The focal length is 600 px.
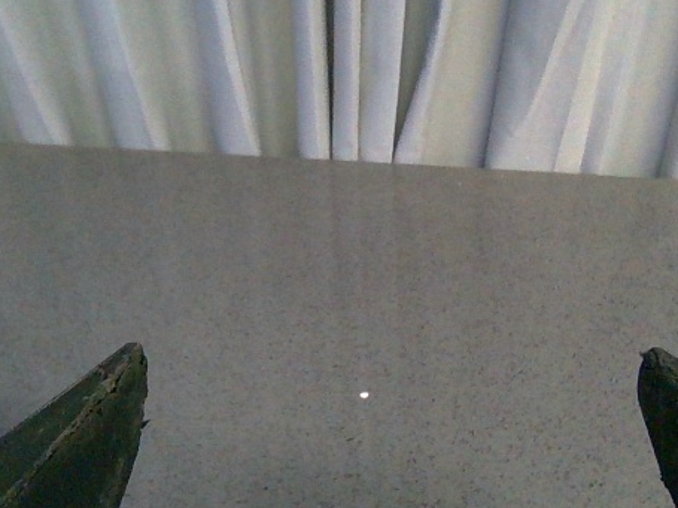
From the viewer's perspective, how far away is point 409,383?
16.35 inches

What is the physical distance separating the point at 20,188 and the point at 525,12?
0.58 metres

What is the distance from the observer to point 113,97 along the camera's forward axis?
2.382 feet

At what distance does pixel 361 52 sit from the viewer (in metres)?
0.60

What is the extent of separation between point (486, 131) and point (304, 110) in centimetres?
20.5

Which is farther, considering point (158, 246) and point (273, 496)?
point (158, 246)

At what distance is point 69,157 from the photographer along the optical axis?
74.6 cm

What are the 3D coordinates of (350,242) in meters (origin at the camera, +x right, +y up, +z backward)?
(0.011, 0.012, -0.567)

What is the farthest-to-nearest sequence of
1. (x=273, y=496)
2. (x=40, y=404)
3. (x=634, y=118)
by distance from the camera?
(x=634, y=118) > (x=40, y=404) > (x=273, y=496)

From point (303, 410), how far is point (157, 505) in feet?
0.35

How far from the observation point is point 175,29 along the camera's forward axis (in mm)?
669

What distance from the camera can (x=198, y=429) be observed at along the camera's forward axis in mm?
388

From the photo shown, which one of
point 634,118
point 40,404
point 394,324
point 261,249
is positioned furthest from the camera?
point 634,118

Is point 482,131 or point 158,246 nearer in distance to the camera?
point 158,246

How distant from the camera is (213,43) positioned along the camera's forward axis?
2.129 feet

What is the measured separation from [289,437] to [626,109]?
0.49 meters

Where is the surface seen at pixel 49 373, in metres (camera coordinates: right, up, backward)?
(-0.211, -0.087, -0.436)

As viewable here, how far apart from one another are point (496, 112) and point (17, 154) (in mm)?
597

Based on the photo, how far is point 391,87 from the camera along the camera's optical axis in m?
0.61

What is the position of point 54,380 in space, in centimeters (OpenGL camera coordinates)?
(-20.4, -9.1, -43.0)

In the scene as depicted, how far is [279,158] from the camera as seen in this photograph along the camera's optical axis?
72.6cm

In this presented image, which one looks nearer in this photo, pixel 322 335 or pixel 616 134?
pixel 322 335

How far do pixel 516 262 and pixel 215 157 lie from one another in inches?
15.65
